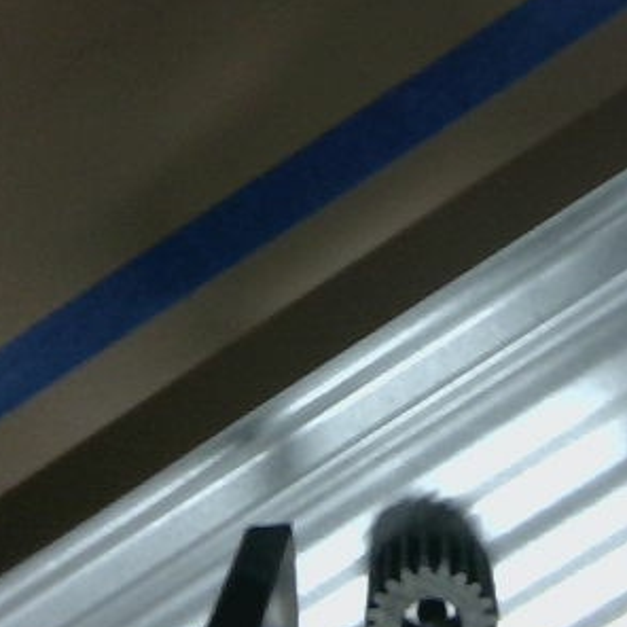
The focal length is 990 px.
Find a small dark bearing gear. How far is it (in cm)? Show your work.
Location: (433, 594)
Edges: (369, 589), (494, 589)
Apparent span = 494 - 369 = 125 px
Real span ≈ 2.0 cm
Distance = focal length · real span / apparent span = 990 · 2.0 / 125 = 15.8 cm
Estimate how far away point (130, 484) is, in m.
0.167
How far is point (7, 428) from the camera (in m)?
0.166
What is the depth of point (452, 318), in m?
0.156
